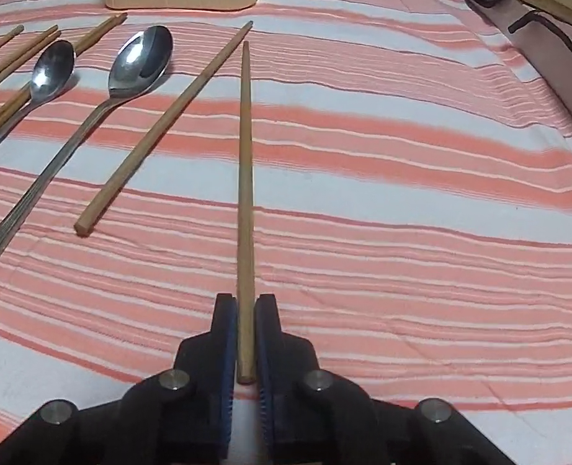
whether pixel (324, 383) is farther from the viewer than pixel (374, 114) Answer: No.
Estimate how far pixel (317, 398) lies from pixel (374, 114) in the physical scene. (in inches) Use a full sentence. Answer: Measured point to point, pixel (374, 114) and pixel (317, 398) are 6.9 inches apart.
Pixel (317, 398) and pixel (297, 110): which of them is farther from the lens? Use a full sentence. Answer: Of the pair pixel (317, 398) and pixel (297, 110), the one farther out is pixel (297, 110).
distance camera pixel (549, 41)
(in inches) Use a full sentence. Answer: Along the camera's viewing axis, pixel (549, 41) is 9.8 inches out.
